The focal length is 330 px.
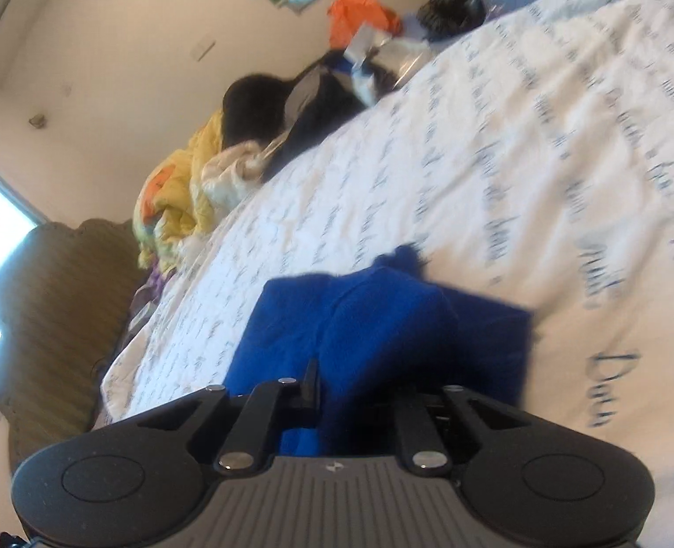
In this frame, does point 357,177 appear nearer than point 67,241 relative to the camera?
Yes

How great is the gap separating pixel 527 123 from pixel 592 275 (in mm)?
159

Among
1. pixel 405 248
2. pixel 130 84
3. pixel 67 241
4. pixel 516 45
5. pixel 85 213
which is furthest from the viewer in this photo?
pixel 85 213

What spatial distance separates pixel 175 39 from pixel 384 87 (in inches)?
74.68

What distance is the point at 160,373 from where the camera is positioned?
0.561 metres

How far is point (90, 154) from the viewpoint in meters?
1.840

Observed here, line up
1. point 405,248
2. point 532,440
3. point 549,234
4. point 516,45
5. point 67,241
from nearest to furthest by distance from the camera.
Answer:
point 532,440 → point 549,234 → point 405,248 → point 516,45 → point 67,241

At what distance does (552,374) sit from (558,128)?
0.193 meters

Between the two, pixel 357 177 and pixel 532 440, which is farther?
pixel 357 177

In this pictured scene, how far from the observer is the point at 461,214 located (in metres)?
0.233

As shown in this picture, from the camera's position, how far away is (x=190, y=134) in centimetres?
195.7

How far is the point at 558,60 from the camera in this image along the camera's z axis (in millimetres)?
233

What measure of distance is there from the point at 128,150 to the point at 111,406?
6.595 ft

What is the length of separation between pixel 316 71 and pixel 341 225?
80.7 centimetres

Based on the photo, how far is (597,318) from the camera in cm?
12.1

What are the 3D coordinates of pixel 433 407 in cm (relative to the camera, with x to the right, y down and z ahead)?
(2.6, 3.5, 8.0)

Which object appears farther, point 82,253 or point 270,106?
point 82,253

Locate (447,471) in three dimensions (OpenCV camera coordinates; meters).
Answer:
(0.021, 0.038, 0.052)

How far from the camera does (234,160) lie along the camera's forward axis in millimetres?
837

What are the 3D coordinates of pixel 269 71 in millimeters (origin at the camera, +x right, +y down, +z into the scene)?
(-432, -1321, 1814)

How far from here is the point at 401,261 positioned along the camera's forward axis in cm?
23.6

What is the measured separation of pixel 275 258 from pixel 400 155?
21.0cm

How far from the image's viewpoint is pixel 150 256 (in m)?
1.103
